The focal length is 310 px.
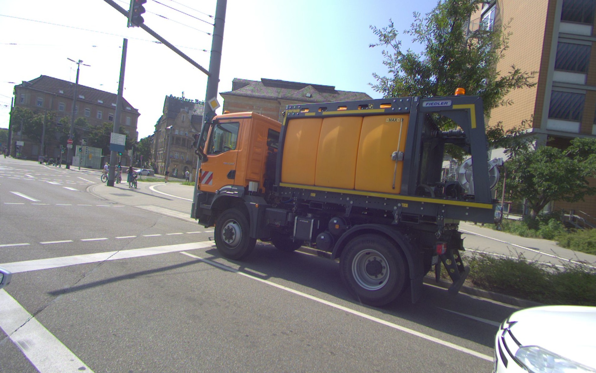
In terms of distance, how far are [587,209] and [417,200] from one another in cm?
2666

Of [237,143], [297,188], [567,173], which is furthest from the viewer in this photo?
[567,173]

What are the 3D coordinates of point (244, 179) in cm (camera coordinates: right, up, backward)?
(-112, 31, -627)

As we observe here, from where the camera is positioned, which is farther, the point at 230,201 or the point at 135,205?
the point at 135,205

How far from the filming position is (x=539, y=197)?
25304mm

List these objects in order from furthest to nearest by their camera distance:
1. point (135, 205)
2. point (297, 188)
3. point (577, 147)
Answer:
point (577, 147) > point (135, 205) > point (297, 188)

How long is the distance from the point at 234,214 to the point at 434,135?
4.24 meters

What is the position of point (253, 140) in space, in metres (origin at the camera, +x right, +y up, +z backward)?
(-0.95, 1.09, -6.35)

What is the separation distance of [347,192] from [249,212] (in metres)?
2.50

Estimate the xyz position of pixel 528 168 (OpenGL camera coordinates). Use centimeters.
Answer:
(1636, 182, -2192)

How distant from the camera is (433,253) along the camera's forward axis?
5.69m

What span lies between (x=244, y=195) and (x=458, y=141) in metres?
4.38

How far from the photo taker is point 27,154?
70219 mm

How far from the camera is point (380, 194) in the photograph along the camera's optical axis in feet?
15.2

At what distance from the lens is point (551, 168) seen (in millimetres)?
19797

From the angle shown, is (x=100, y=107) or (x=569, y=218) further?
(x=100, y=107)

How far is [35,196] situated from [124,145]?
450 inches

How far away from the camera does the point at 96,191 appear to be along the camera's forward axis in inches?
705

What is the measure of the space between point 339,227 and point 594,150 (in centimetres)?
2382

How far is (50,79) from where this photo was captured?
74.6m

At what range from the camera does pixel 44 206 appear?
32.7 ft

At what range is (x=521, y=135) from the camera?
6.22m

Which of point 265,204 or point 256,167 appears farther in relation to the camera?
point 256,167
